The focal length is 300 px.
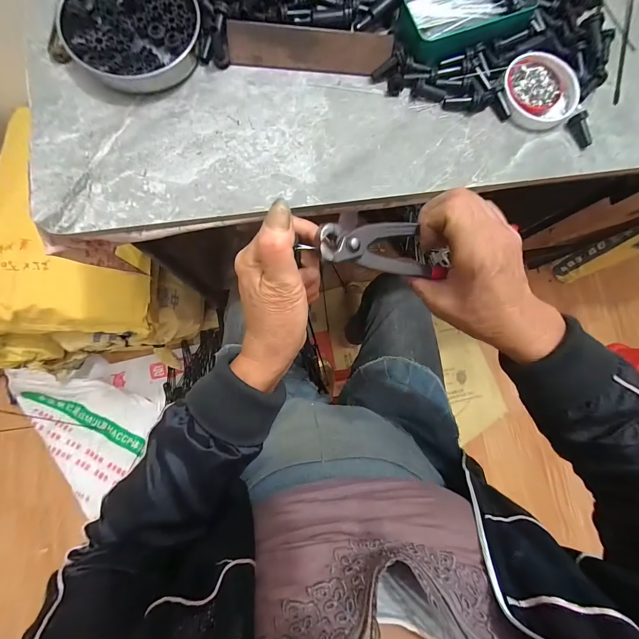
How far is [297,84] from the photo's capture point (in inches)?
13.93

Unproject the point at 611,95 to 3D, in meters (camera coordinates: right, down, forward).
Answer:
(0.369, -0.283, 0.385)

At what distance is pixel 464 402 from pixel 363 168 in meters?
1.050

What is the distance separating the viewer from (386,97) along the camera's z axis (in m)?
0.359

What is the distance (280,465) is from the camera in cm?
33.5

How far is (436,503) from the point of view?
0.232 m

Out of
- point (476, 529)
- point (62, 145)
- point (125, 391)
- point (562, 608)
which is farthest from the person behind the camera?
point (125, 391)

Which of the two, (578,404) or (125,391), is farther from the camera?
(125,391)

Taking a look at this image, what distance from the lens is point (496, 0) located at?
35.4cm

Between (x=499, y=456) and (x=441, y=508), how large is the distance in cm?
106.6

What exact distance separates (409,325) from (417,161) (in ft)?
0.888

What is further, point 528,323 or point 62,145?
point 62,145

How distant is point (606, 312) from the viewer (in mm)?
1239

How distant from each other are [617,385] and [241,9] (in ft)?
1.677

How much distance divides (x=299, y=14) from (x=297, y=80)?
3.02 inches

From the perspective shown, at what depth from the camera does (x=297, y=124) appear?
0.345 meters

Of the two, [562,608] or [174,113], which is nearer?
[562,608]

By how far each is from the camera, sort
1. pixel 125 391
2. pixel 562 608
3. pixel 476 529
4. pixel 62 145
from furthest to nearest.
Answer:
pixel 125 391 → pixel 62 145 → pixel 476 529 → pixel 562 608

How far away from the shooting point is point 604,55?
382 mm

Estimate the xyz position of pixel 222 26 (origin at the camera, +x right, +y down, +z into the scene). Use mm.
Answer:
(-106, -320, 333)

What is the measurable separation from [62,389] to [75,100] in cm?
93.1

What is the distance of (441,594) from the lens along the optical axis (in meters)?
0.166

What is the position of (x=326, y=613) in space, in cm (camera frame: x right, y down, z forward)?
(0.4, 16.5, 17.1)
